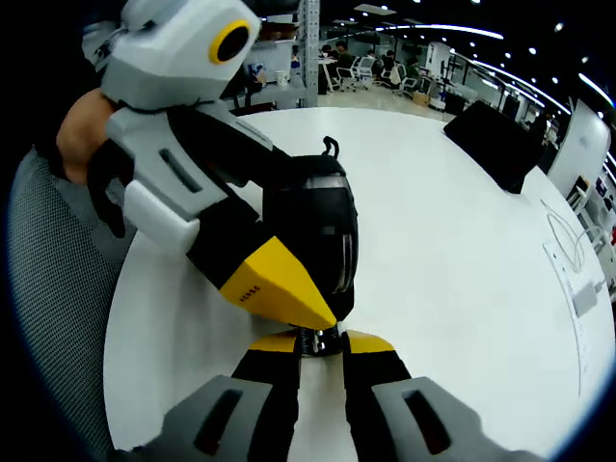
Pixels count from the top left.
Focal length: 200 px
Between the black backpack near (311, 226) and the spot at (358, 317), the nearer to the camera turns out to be the black backpack near (311, 226).
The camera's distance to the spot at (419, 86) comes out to 128.2 inches.
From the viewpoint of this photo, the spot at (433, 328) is 4.6 inches away.
